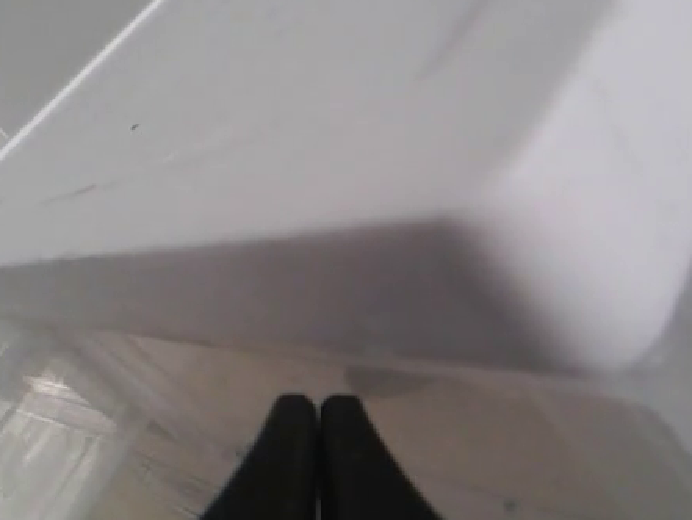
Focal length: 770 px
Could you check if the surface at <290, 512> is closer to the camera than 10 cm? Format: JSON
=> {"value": true}
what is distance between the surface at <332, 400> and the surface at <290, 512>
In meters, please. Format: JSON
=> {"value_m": 0.030}
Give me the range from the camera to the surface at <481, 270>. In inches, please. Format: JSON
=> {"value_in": 2.7}
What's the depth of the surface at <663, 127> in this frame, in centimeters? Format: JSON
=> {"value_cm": 7.3}
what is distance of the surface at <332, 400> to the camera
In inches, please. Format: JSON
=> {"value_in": 4.4}
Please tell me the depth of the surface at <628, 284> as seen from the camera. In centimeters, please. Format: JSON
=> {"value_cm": 7.0}
